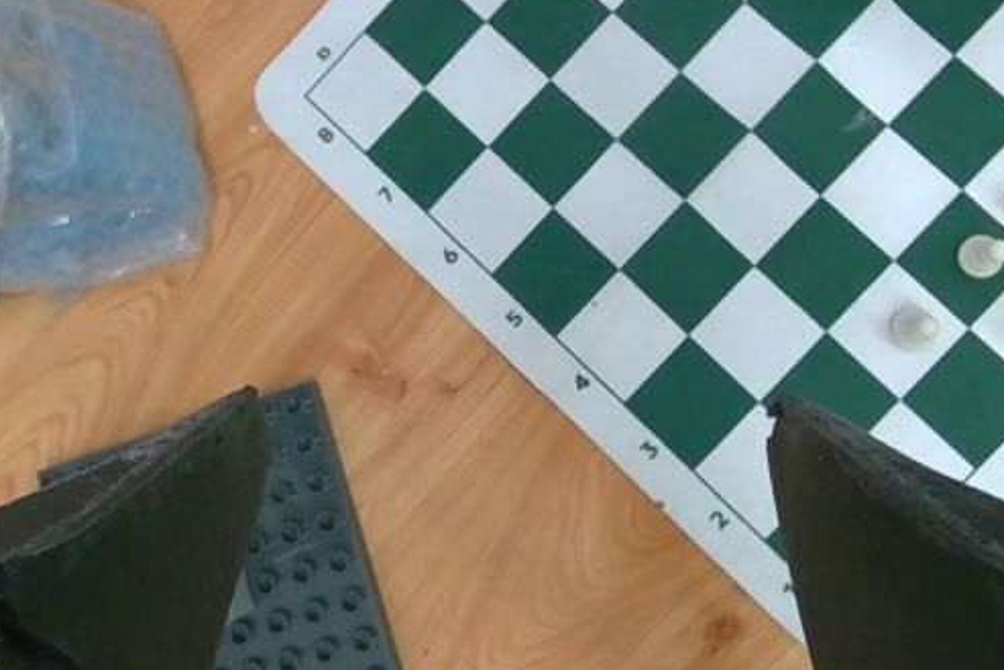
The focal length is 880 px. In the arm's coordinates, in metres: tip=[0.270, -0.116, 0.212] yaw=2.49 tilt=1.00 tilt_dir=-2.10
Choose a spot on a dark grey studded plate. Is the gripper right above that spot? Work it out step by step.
Dark grey studded plate: pixel (308, 660)
Where the gripper would land: (607, 403)
Offset right in the image: about -0.117 m
Offset up in the image: about -0.103 m
Image right, in the arm's axes = (cos(yaw), sin(yaw)) = (cos(2.49), sin(2.49)) = (-0.795, 0.606)
Image up, in the arm's axes = (-sin(yaw), cos(yaw)) = (-0.606, -0.795)
Move = offset right * image right + offset up * image up = -0.117 * (-0.795, 0.606) + (-0.103) * (-0.606, -0.795) = (0.155, 0.011) m
New position = tip + move = (0.270, -0.116) + (0.155, 0.011) = (0.425, -0.105) m
Length of the move = sqrt(0.155^2 + 0.011^2) = 0.155 m
Lined up (within 0.02 m)? 0.155 >= 0.02, so no
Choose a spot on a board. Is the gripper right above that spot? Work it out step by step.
Board: pixel (697, 64)
Where the gripper would land: (607, 403)
Offset right in the image: about 0.035 m
Offset up in the image: about 0.134 m
Image right, in the arm's axes = (cos(yaw), sin(yaw)) = (cos(2.49), sin(2.49)) = (-0.795, 0.606)
Image up, in the arm's axes = (-sin(yaw), cos(yaw)) = (-0.606, -0.795)
Move = offset right * image right + offset up * image up = 0.035 * (-0.795, 0.606) + 0.134 * (-0.606, -0.795) = (-0.109, -0.085) m
New position = tip + move = (0.270, -0.116) + (-0.109, -0.085) = (0.161, -0.201) m
Length of the move = sqrt((-0.109)^2 + (-0.085)^2) = 0.138 m
Lined up (within 0.02 m)? 0.138 >= 0.02, so no
